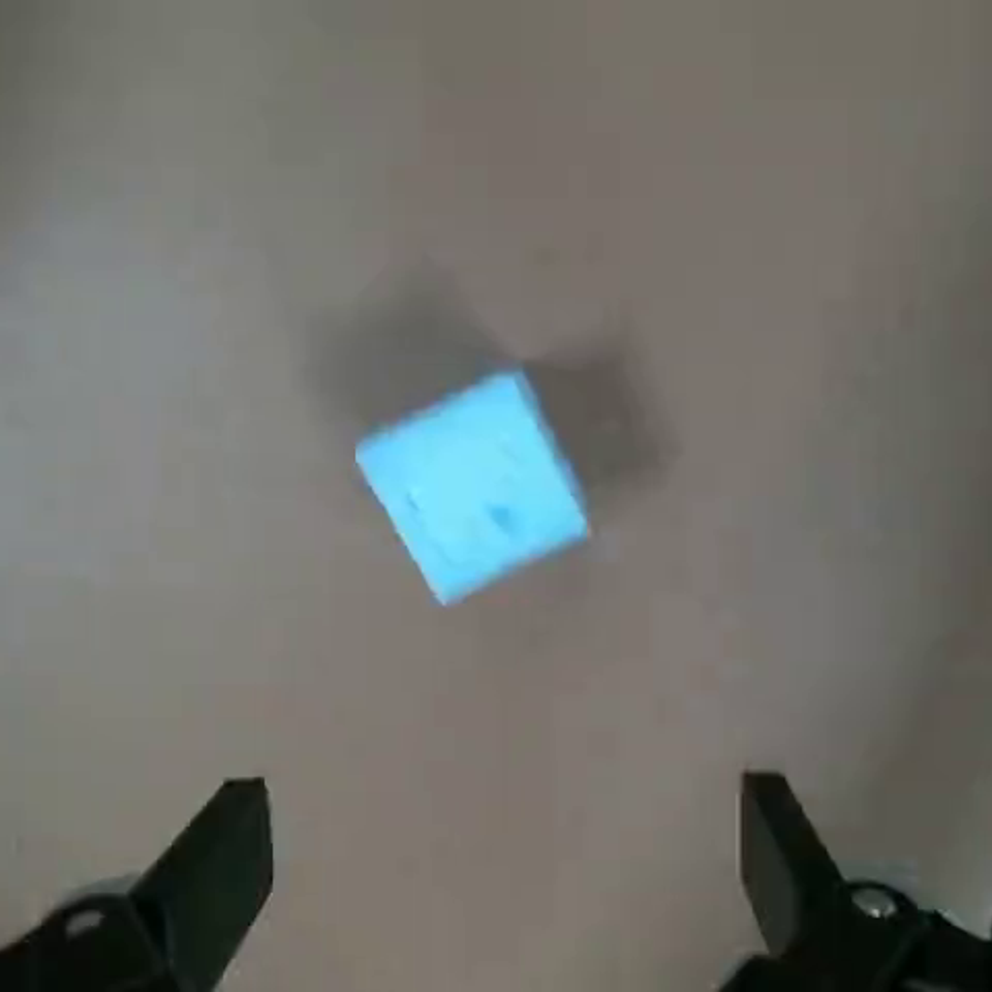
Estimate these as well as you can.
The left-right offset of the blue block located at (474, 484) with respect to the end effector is 2.0cm to the left.
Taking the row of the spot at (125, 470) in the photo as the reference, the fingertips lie below it.
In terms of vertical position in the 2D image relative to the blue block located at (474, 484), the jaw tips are further down.
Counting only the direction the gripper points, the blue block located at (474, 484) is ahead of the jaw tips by 12.1cm.
